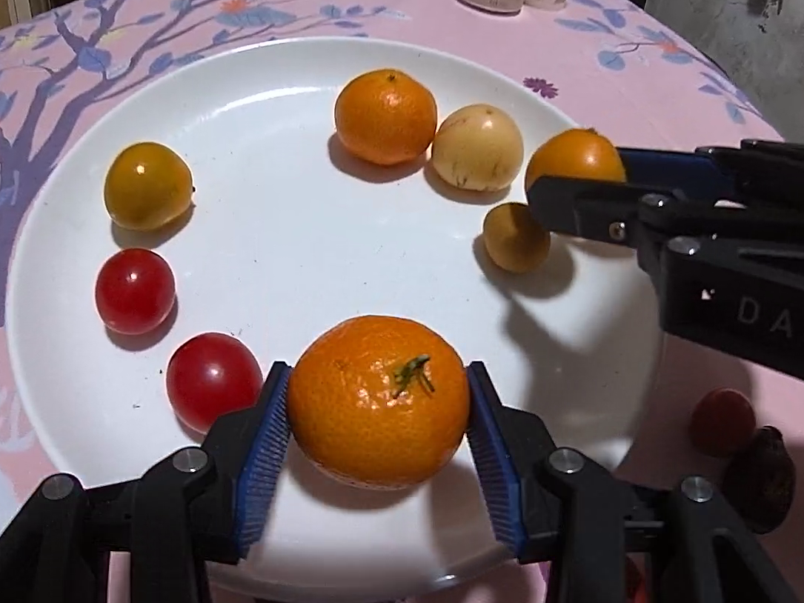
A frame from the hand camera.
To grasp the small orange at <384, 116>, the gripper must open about 45mm.
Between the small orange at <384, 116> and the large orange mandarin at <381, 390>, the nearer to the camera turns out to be the large orange mandarin.
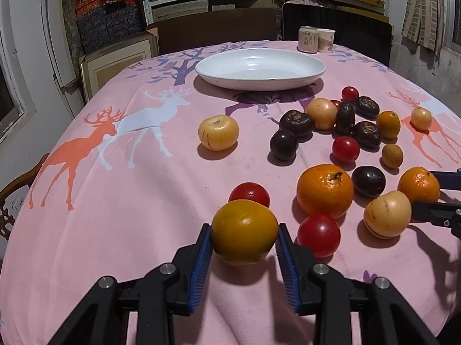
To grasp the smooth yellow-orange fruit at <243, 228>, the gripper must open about 35mm.
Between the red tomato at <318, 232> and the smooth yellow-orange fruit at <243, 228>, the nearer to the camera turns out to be the smooth yellow-orange fruit.
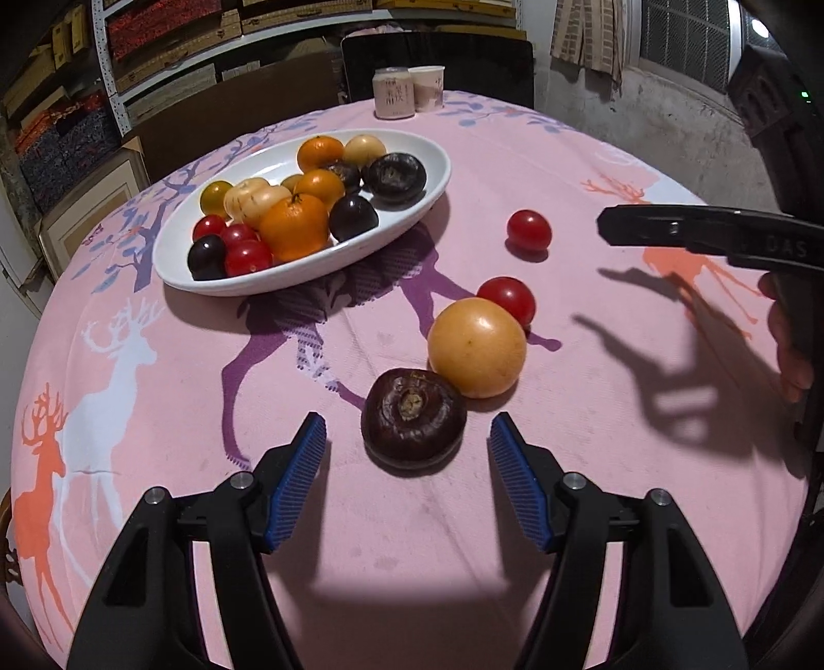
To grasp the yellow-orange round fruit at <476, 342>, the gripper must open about 43mm.
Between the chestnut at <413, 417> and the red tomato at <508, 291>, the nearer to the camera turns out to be the chestnut.
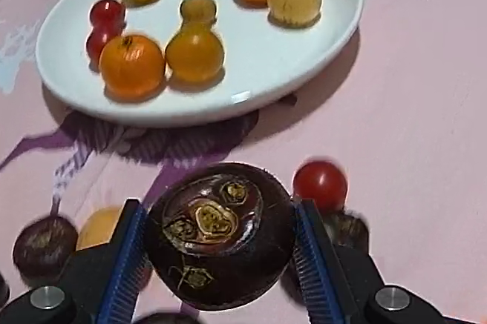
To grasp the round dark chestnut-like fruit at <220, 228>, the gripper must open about 39mm.
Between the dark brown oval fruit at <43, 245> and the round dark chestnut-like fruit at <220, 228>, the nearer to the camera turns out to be the round dark chestnut-like fruit.
